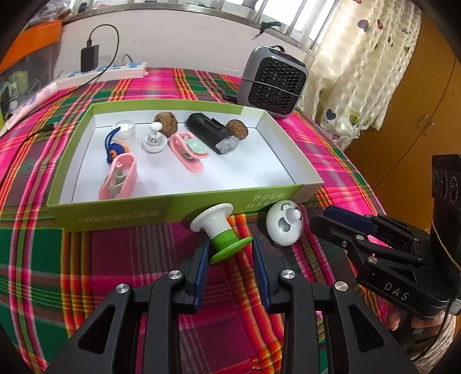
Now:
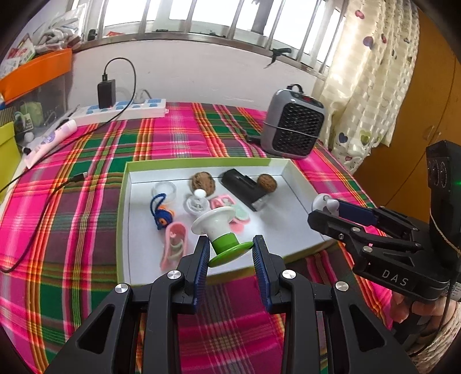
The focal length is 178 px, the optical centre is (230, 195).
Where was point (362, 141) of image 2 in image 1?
[350, 121]
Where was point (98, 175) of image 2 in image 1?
[67, 124]
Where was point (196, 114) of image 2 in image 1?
[176, 76]
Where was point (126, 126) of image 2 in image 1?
[104, 85]
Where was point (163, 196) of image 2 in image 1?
[118, 129]
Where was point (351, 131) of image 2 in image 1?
[340, 109]
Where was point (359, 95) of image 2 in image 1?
[349, 74]
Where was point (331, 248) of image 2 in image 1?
[310, 204]
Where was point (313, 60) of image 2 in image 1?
[305, 38]
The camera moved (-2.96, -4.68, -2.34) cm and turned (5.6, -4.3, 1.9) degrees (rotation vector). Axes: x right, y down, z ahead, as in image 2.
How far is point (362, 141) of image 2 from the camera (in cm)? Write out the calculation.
Same point in image 1: (350, 121)
Lens distortion: too large to triangulate
Depth by eye ≈ 65.2 cm
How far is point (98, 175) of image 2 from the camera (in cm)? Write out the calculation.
Same point in image 1: (67, 124)
Lens distortion: too large to triangulate
Depth by eye ≈ 20.2 cm
